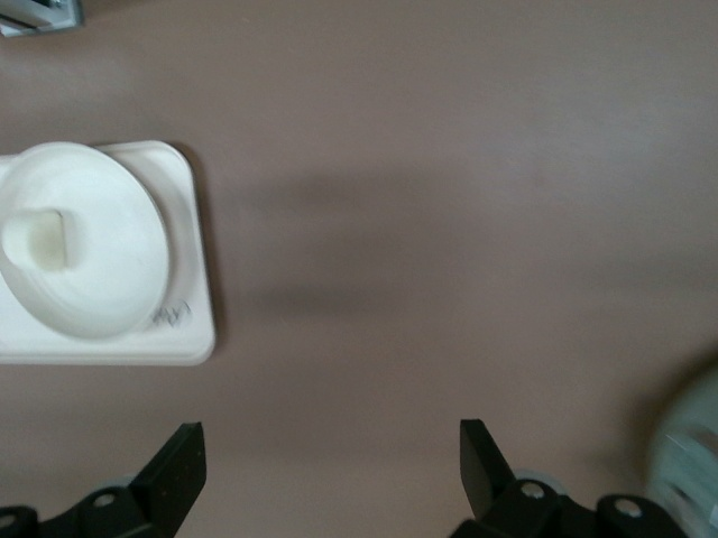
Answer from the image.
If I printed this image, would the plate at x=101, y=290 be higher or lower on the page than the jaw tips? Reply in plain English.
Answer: In the image, the plate at x=101, y=290 appears higher than the jaw tips.
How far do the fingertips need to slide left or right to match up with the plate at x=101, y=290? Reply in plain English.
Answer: 26.3 cm to the left, more or less.
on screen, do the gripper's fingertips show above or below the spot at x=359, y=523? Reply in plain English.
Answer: In the photo, the gripper's fingertips are above the spot at x=359, y=523.
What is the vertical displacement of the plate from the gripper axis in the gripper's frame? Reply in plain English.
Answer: Approximately 0.4 cm up.
